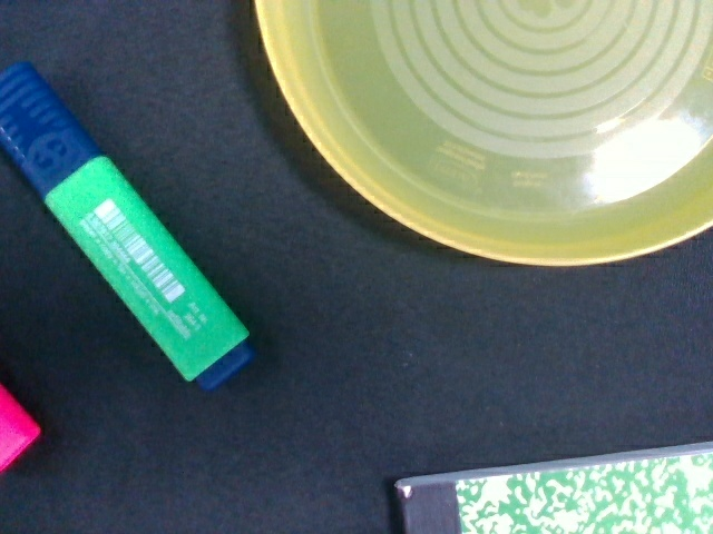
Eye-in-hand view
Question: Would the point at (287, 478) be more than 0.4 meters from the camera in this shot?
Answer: No

